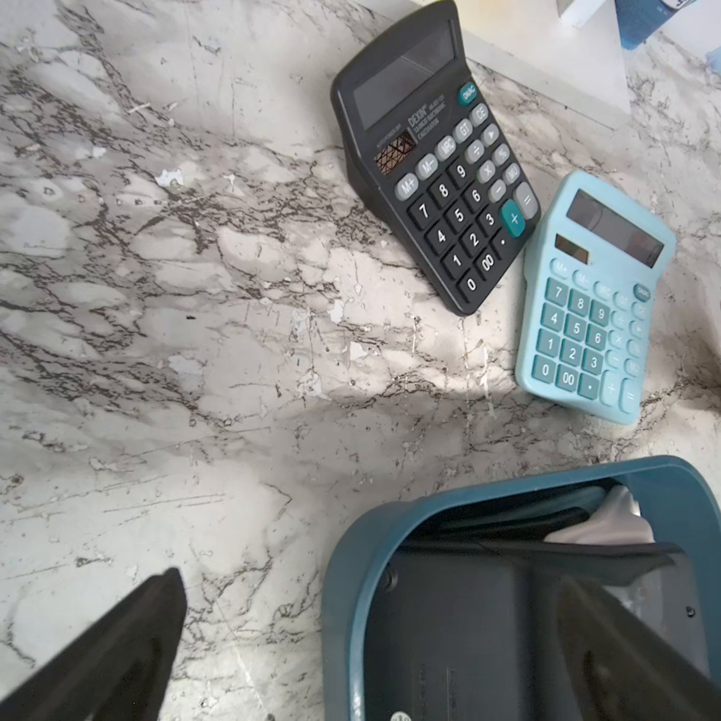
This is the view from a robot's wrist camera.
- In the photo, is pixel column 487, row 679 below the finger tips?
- yes
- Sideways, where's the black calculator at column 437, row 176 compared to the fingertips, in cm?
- 4.2 cm to the right
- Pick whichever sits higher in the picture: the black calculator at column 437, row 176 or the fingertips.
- the black calculator at column 437, row 176
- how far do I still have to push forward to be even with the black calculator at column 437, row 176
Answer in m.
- about 0.204 m
